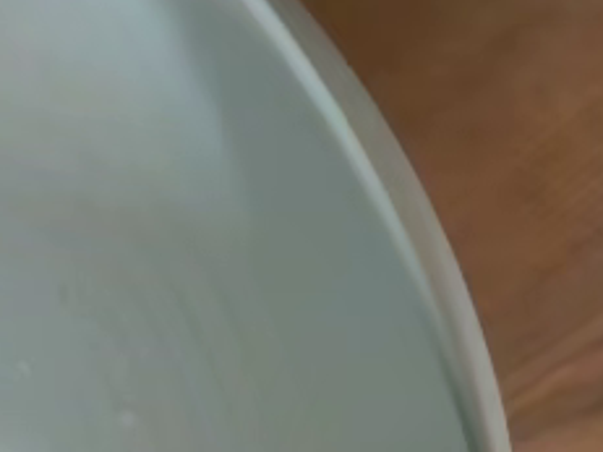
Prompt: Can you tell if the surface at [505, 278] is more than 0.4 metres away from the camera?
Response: No.

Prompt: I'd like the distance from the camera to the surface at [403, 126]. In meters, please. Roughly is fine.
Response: 0.23 metres.

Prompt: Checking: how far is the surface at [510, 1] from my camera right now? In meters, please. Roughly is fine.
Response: 0.21 metres.

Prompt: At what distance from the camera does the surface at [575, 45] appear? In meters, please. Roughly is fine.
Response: 0.21 metres.

